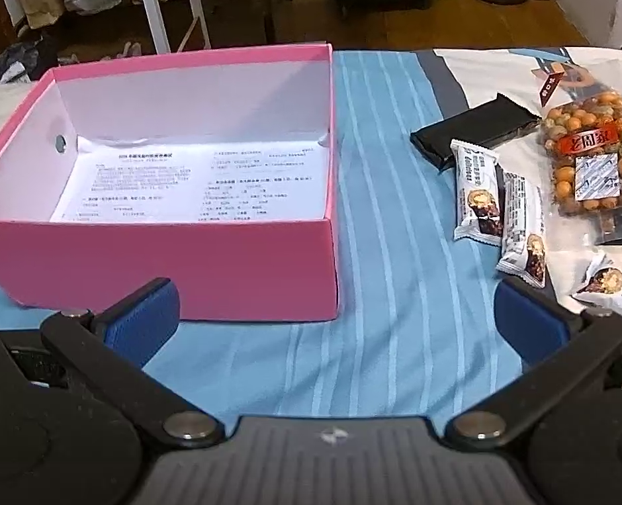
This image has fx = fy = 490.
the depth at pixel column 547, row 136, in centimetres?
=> around 42.1 cm
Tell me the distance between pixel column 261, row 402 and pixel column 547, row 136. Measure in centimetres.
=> around 34.4 cm
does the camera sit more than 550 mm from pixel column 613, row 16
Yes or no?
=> yes
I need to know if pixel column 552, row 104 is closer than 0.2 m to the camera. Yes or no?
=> no
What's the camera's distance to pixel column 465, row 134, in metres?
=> around 0.438 m
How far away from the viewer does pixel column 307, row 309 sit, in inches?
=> around 13.3 in
